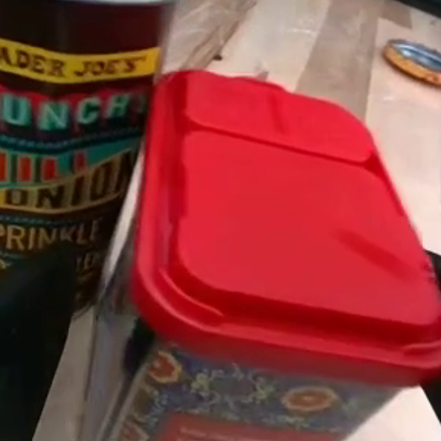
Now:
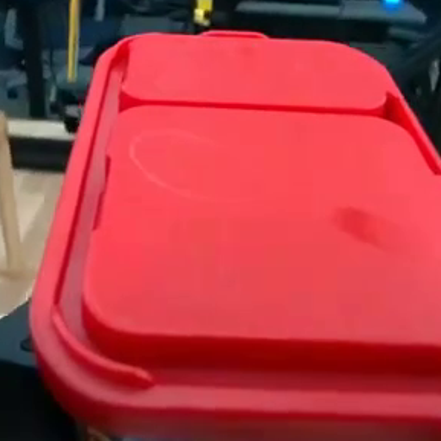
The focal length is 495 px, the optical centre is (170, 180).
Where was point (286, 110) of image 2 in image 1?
moved
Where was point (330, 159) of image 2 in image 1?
moved
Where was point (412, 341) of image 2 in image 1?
on the gripper
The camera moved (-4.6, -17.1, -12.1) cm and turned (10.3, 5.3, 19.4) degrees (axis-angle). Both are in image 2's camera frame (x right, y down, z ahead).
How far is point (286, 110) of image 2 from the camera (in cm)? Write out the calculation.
Match in image 1: it moved, so can't triangulate
Estimated depth: about 8.6 cm
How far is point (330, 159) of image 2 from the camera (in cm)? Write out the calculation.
Match in image 1: it moved, so can't triangulate
Estimated depth: about 7.5 cm
